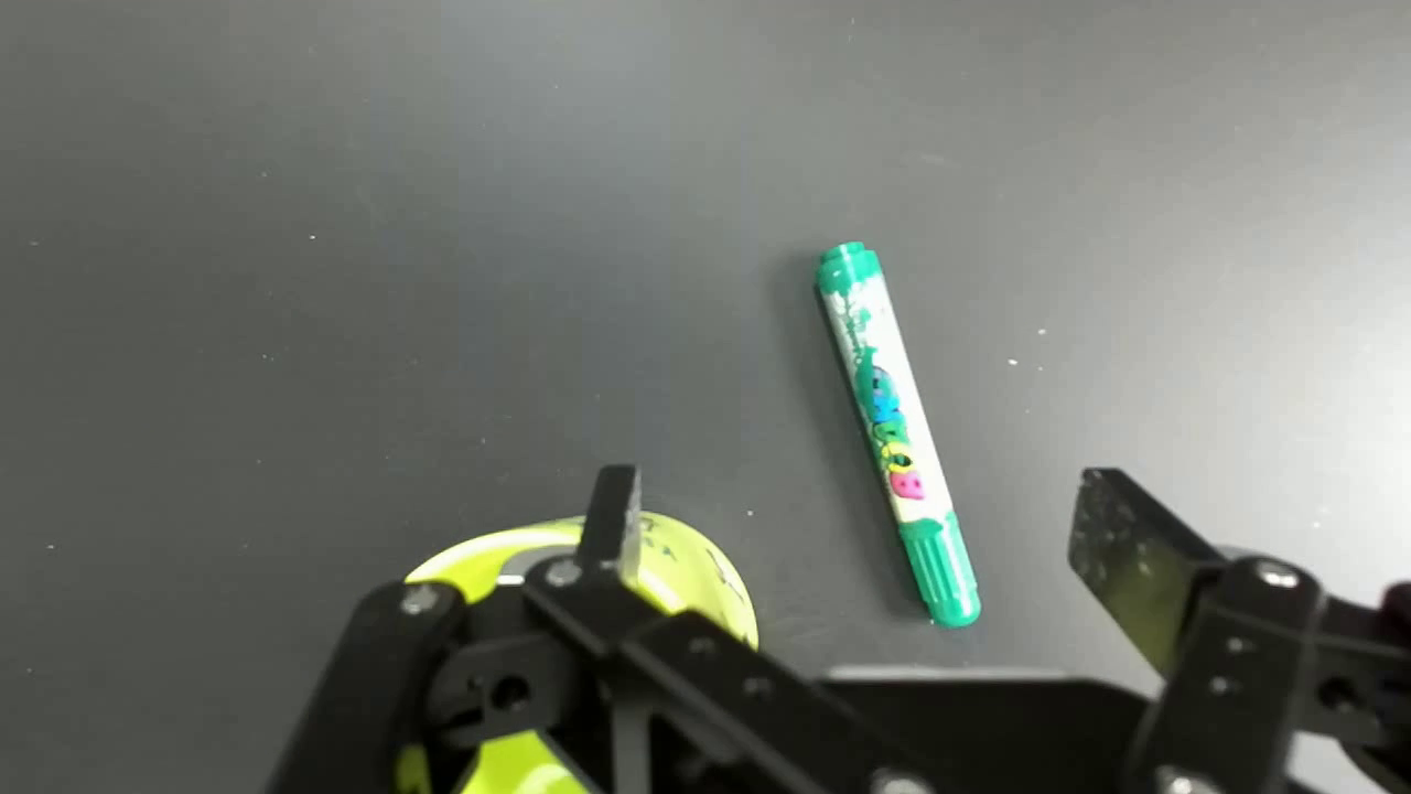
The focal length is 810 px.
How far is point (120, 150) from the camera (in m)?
0.299
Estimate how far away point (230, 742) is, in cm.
27.7
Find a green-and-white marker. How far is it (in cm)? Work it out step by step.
Pixel: (892, 409)
Edges: (839, 244), (956, 627)
Size in pixels = √((956 − 839)² + (627 − 244)²) = 400 px
Physical size ≈ 12.1 cm
Depth = focal length × physical size / size in pixels = 810 × 12.1 / 400 = 24.5 cm
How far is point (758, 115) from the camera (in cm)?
27.0
